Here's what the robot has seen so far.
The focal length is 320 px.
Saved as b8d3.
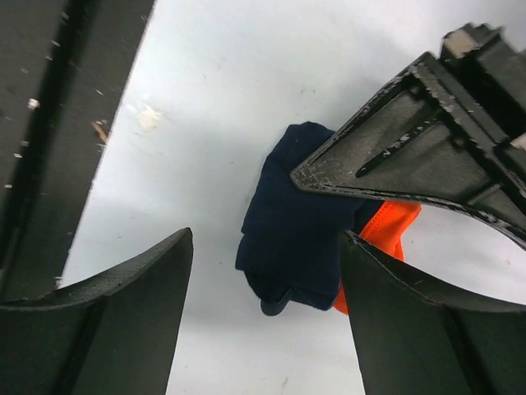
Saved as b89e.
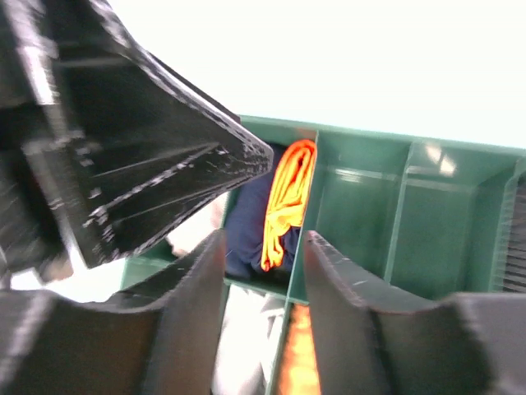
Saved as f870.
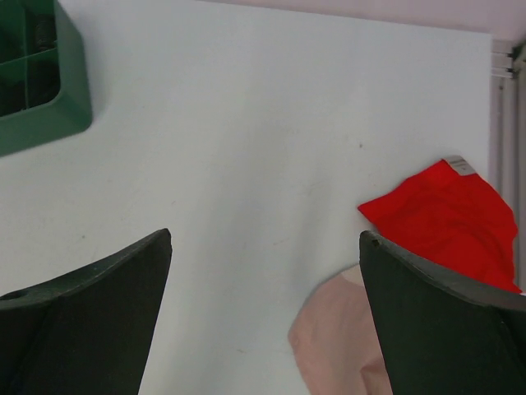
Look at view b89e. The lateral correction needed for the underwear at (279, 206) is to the right.
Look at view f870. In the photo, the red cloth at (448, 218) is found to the right of the gripper.
